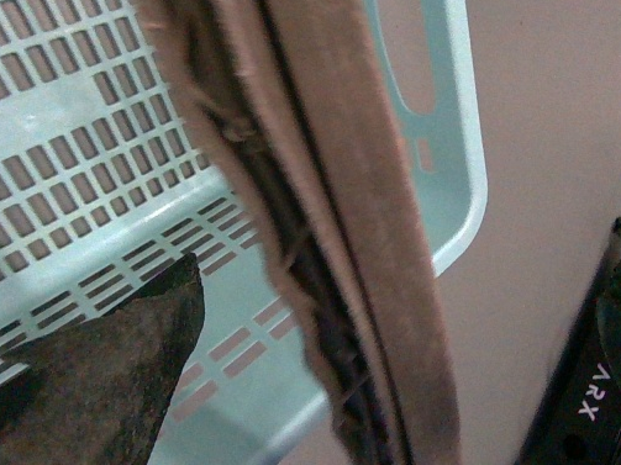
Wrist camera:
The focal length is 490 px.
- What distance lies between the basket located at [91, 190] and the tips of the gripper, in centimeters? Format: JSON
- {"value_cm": 27}
